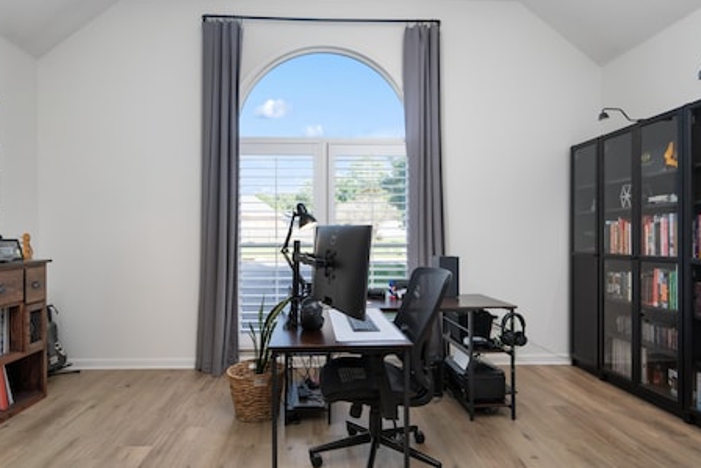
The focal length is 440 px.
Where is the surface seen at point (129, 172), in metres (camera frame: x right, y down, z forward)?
(-1.96, -0.54, 3.81)

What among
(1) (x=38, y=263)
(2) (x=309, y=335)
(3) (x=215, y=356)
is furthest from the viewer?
(3) (x=215, y=356)

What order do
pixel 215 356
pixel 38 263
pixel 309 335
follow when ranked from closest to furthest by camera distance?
pixel 309 335 < pixel 38 263 < pixel 215 356

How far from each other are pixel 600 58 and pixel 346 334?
3.66 m

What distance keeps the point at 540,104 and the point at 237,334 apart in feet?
11.2

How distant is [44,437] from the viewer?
8.35 feet

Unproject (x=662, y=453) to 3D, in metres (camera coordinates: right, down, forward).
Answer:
(1.69, 1.19, 2.50)

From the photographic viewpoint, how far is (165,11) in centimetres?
382

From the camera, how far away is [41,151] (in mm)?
3736

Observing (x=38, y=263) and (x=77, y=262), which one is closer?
(x=38, y=263)

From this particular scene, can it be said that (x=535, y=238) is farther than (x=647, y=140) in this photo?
Yes

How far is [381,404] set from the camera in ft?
6.67

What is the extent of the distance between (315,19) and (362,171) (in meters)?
1.41

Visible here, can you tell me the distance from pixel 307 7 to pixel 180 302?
2874 millimetres

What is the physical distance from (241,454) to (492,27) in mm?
3998

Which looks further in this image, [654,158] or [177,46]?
[177,46]

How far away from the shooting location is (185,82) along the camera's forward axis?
384cm

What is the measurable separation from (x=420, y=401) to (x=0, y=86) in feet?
12.5

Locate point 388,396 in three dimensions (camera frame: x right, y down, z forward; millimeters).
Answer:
(166, 721, 1985)

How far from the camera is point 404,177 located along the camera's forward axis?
13.5 ft

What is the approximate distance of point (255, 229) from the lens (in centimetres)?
400

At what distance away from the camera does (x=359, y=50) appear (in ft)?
13.1

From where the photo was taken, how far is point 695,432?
9.11 feet
